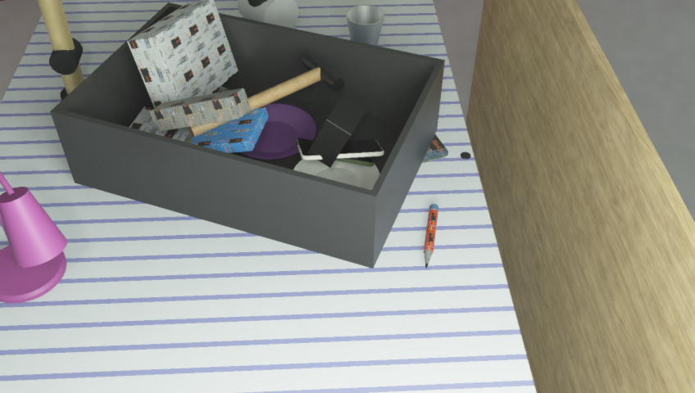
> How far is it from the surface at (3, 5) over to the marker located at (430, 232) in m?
It comes to 3.23 m.
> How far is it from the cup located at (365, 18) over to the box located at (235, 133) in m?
It comes to 0.60 m.
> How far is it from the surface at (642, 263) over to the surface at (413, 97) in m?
It comes to 0.55 m.
